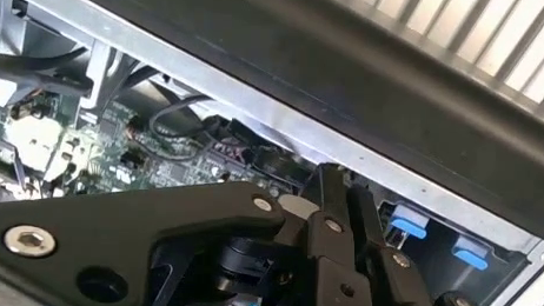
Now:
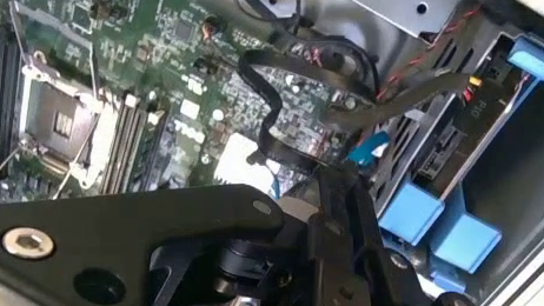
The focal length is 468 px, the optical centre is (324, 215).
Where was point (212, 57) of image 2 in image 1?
[138, 151]
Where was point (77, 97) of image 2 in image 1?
[2, 186]
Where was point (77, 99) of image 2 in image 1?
[2, 188]
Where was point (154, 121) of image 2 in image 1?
hidden
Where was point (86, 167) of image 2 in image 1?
hidden
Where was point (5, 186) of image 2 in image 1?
out of view
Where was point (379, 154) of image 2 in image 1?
hidden
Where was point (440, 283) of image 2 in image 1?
out of view
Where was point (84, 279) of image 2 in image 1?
on the gripper
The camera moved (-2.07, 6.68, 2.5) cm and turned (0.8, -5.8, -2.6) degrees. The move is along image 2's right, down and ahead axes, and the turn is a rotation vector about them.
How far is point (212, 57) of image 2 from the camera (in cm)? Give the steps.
In image 1: (138, 151)
Lens distortion: small
With the camera's turn undone = (138, 151) rotated by (-0.8, 5.8, 2.6) degrees = (194, 153)
Disparity in y = 153 - 57 = 96 px
Pixels from centre = 153 - 215 = -62 px
Depth = (focal length · move down - pixels from centre · move ahead) / disparity = (468 · 6.68 - (-62) · 2.5) / 96 = (3126.24 - (-155)) / 96 = 3281.24 / 96 = 34.2 cm
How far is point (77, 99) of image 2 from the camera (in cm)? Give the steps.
In image 1: (2, 188)
Lens distortion: too large to triangulate
Depth ≈ 37.6 cm
